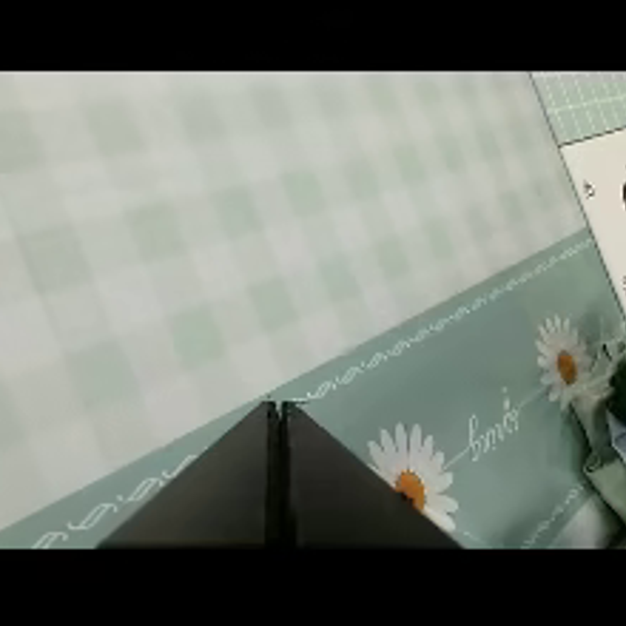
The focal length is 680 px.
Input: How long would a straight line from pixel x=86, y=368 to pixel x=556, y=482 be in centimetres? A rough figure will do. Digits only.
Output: 52
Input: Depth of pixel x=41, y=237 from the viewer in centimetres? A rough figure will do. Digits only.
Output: 43
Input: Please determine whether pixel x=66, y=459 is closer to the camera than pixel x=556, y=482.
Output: Yes.
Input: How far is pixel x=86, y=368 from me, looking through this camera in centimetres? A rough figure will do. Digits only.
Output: 43
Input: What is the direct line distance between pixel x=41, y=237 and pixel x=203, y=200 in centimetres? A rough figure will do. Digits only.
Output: 13
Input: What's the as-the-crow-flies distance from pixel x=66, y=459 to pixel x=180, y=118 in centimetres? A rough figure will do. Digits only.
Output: 27
